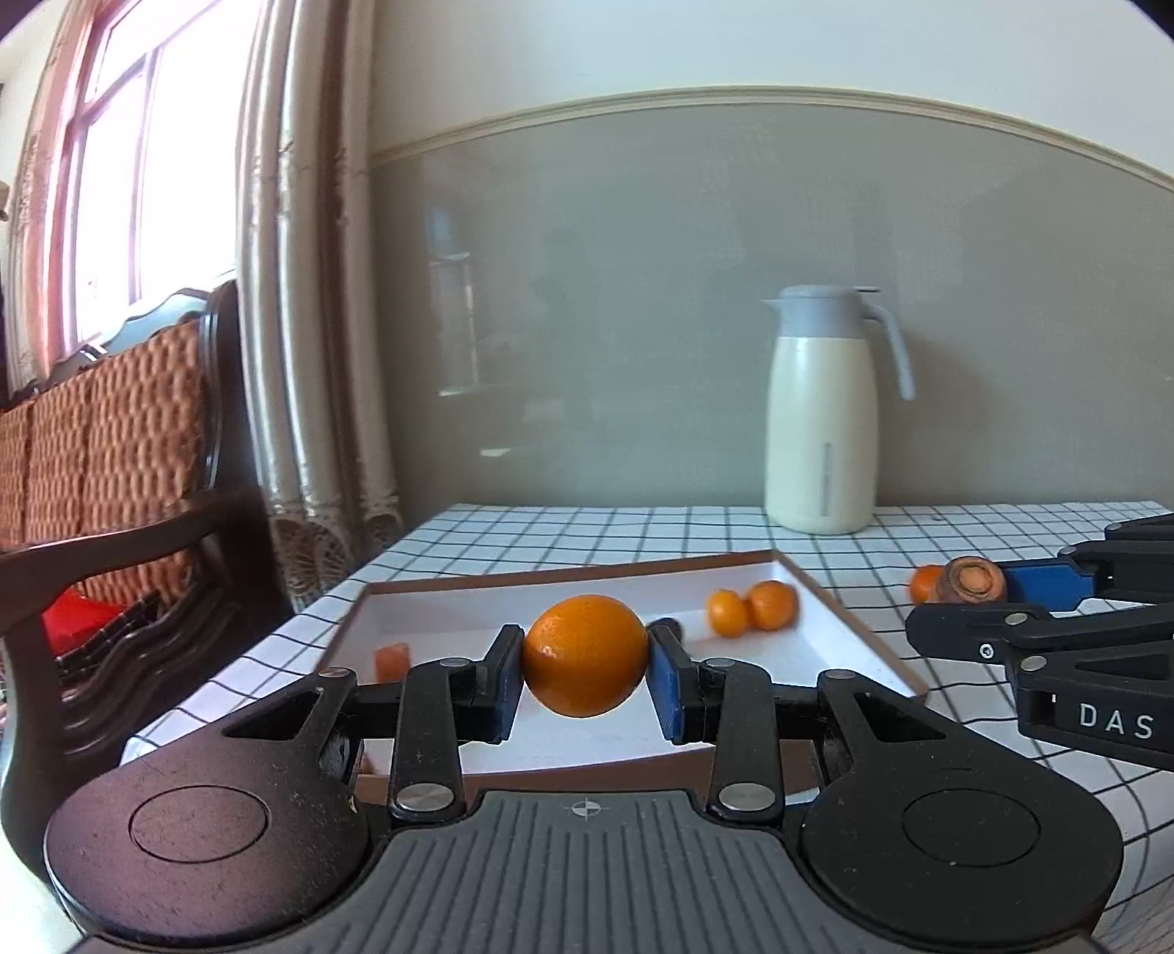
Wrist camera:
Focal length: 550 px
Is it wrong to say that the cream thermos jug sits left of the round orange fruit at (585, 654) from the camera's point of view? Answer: yes
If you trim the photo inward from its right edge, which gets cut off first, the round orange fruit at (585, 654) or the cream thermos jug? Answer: the cream thermos jug
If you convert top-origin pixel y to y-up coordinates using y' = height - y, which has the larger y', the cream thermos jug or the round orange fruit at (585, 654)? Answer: the cream thermos jug
